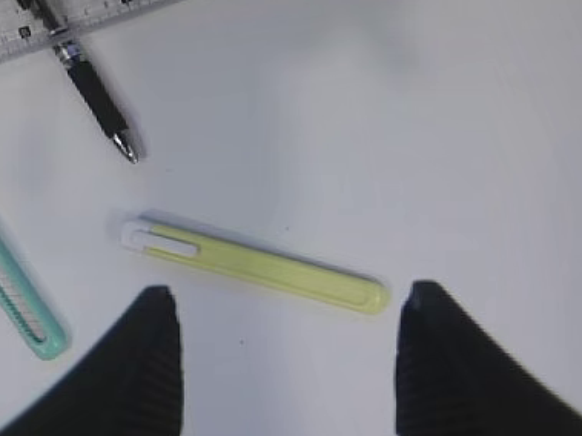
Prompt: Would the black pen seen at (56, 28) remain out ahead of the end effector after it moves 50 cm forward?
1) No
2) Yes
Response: 1

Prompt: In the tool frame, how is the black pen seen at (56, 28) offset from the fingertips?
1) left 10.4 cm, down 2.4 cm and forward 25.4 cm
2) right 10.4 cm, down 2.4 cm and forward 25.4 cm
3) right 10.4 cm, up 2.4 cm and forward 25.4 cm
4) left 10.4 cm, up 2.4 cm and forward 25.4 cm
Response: 1

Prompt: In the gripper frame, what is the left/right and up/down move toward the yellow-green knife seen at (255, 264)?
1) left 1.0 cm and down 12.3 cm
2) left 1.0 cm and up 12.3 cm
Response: 1

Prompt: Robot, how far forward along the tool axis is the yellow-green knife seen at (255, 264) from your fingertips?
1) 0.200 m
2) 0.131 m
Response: 1

